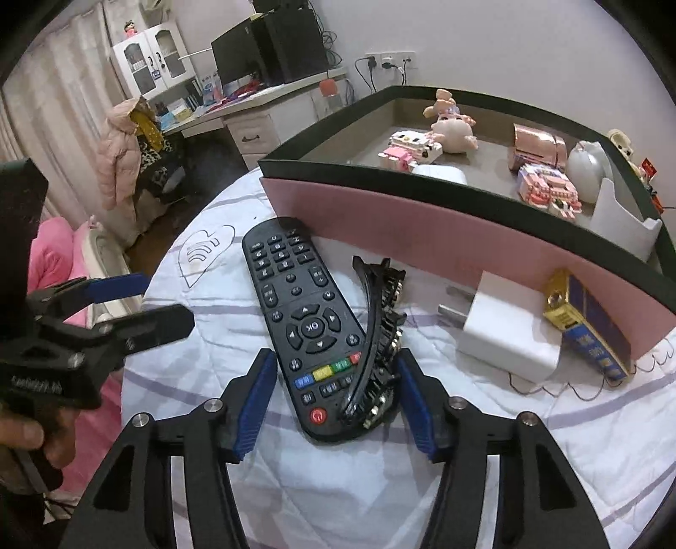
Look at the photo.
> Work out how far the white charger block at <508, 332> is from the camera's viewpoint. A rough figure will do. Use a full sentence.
The white charger block at <508, 332> is at a depth of 0.09 meters.
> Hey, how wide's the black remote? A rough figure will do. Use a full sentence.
The black remote is approximately 0.04 meters in width.
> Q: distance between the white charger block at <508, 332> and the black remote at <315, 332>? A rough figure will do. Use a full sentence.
The white charger block at <508, 332> and the black remote at <315, 332> sit about 0.09 meters from each other.
